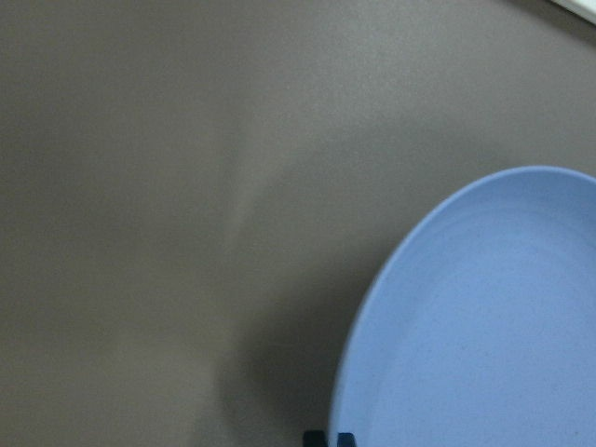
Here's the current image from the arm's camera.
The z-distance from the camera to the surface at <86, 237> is 19 centimetres.
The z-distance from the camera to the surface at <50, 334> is 18 centimetres.
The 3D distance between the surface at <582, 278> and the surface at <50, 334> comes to 25 centimetres.
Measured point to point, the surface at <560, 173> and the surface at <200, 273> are 17 centimetres apart.
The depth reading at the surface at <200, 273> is 20 centimetres.
